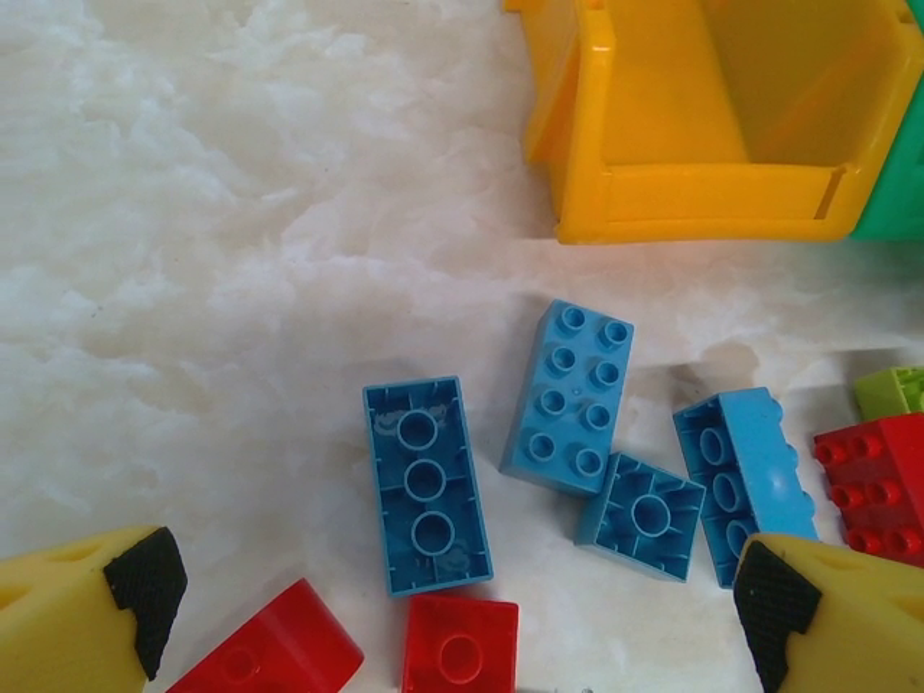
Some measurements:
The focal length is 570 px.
<question>Pushing the blue lego at (x=640, y=523) away from the blue brick at (x=435, y=540): right or left, camera view?</question>
<answer>Right</answer>
<question>When passing the green brick at (x=887, y=393) over to the blue lego at (x=640, y=523), does the object travel leftward in the photo?</question>
<answer>Yes</answer>
<question>Would panning the wrist camera slightly left bring the green brick at (x=887, y=393) nearer the image centre?</question>
<answer>No</answer>
